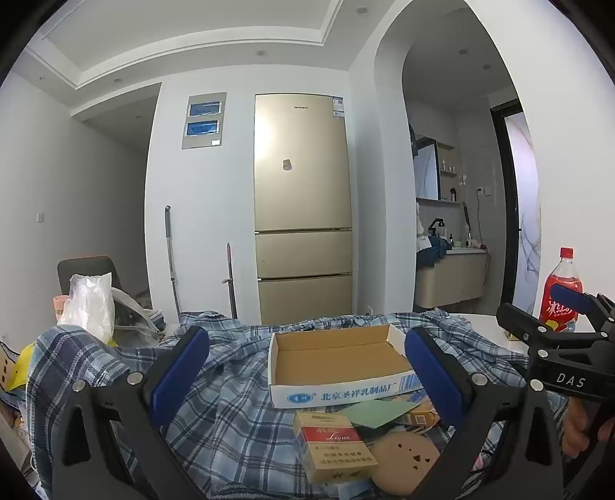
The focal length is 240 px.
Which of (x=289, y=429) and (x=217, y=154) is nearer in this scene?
(x=289, y=429)

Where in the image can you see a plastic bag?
(90,304)

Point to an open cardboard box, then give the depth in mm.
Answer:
[338, 358], 406 mm

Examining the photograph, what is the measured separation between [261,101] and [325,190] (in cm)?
65.0

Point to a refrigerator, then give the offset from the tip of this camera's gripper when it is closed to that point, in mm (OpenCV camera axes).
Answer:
[302, 208], offset (-27, -303, 1091)

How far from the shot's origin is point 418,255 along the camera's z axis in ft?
4.879

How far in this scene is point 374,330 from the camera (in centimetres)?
45.7

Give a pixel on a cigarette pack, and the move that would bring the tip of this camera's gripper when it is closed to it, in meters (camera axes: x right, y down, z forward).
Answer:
(333,446), offset (0.022, 0.128, 0.027)

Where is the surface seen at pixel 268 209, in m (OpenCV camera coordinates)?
(-0.204, -0.261, 1.193)

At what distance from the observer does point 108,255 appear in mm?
2313

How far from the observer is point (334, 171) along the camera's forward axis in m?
1.225

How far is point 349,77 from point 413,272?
174.2cm

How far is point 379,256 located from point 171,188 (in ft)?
5.251

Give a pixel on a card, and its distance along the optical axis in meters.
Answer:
(379, 412), 0.225 meters

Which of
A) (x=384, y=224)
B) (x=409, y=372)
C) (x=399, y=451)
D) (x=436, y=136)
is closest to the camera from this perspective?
(x=399, y=451)

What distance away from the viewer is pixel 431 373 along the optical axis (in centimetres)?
8.0

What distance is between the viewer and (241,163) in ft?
5.270

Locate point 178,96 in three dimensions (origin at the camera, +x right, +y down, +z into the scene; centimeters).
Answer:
(-109.4, -138.0, 141.9)

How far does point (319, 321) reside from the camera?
52.2 cm

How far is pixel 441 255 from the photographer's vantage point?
1.426 meters

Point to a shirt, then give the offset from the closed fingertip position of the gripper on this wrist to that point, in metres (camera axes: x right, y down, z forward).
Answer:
(231, 415), offset (-0.091, 0.152, 0.097)

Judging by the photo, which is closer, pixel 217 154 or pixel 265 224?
pixel 265 224

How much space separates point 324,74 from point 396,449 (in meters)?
2.331
